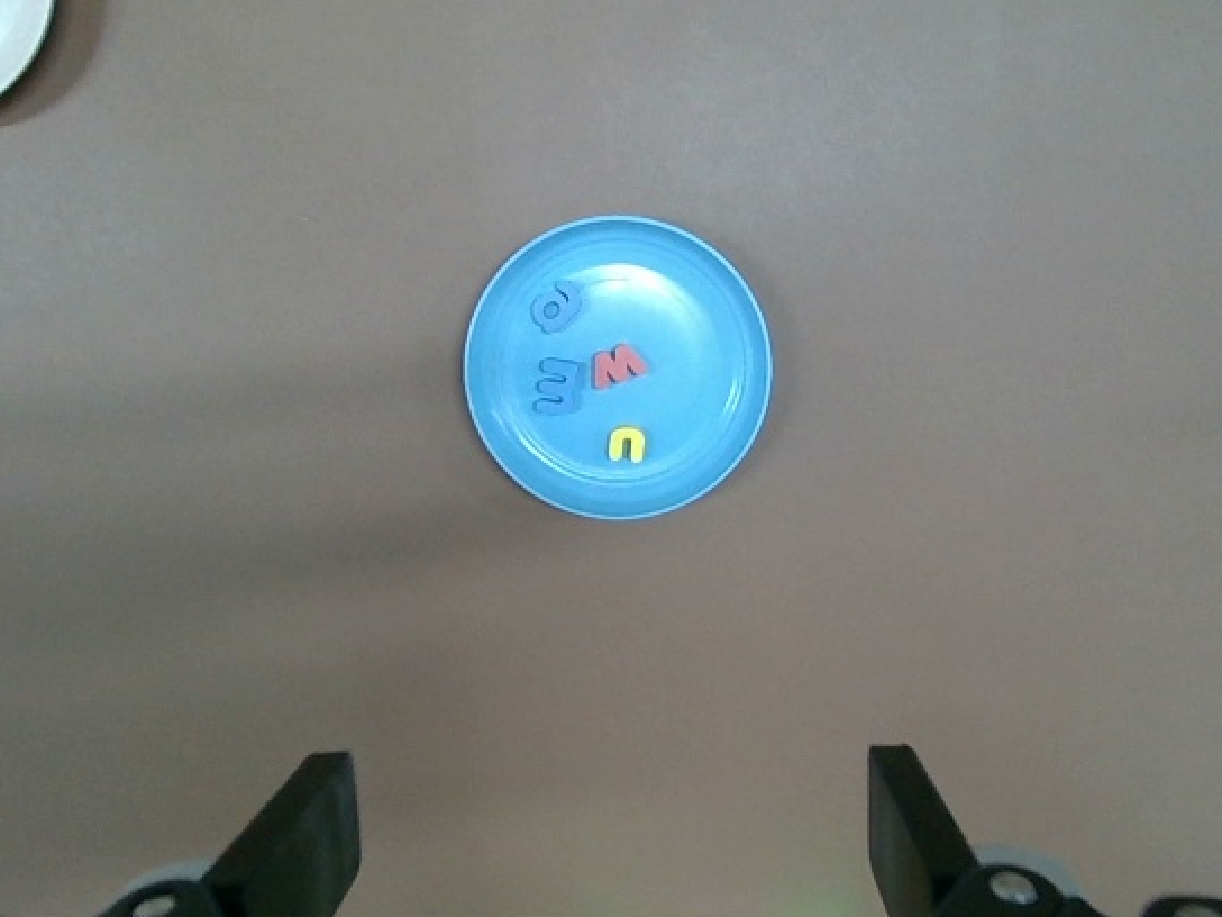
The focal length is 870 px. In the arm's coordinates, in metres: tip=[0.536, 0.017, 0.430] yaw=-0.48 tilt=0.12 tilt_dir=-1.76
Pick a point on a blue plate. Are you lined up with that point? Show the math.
Blue plate: pixel (618, 349)
Where the gripper would land: (626, 387)
Offset right in the picture: about -0.004 m
Offset up in the picture: about 0.026 m
Picture right, in the arm's axes = (cos(yaw), sin(yaw)) = (cos(-0.48), sin(-0.48)) = (0.887, -0.462)
Picture up, in the arm's axes = (-sin(yaw), cos(yaw)) = (0.462, 0.887)
Move = offset right * picture right + offset up * picture up = -0.004 * (0.887, -0.462) + 0.026 * (0.462, 0.887) = (0.008, 0.025) m
Target = tip + move = (0.536, 0.017) + (0.008, 0.025) = (0.544, 0.042) m
Length of the move = sqrt(0.008^2 + 0.025^2) = 0.026 m
Lined up (within 0.02 m)? 0.026 >= 0.02, so no
